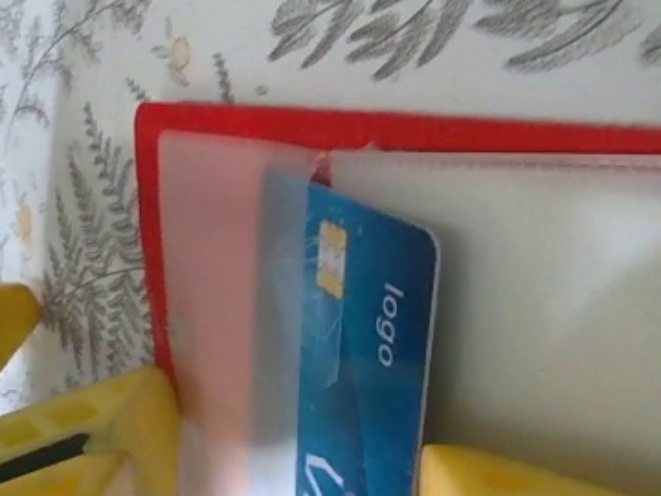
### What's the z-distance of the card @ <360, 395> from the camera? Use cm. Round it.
about 12 cm

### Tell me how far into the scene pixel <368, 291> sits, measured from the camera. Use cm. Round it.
about 11 cm

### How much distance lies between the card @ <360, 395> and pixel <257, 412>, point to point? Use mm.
about 38 mm

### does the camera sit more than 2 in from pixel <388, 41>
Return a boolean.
true

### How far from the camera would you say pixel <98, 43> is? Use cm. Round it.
about 20 cm

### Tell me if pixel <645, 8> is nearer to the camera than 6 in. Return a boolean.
true

